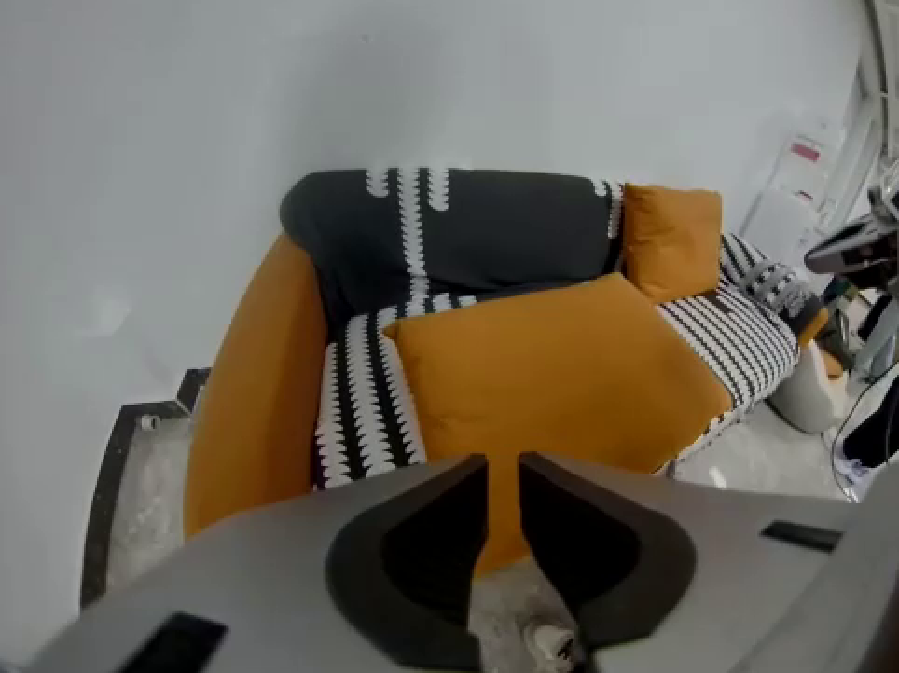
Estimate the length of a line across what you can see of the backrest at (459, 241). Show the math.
Physical size ~ 29.9 cm
Edge pixels: (444, 169), (470, 293)
Apparent size = sqrt((470 - 444)**2 + (293 - 169)**2) = 127 px
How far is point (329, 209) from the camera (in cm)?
49.8
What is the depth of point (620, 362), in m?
0.413
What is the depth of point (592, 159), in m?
0.700
